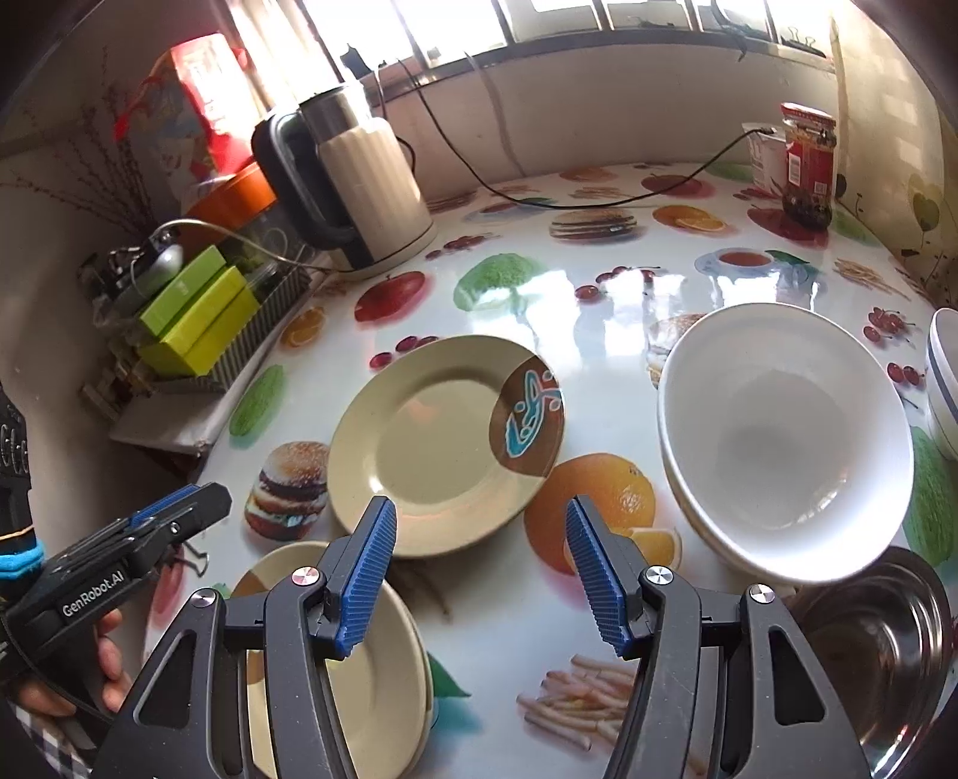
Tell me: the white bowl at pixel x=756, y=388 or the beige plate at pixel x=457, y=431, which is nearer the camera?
the white bowl
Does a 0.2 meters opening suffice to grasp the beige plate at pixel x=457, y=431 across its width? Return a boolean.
true
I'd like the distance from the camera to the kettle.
about 0.309 meters
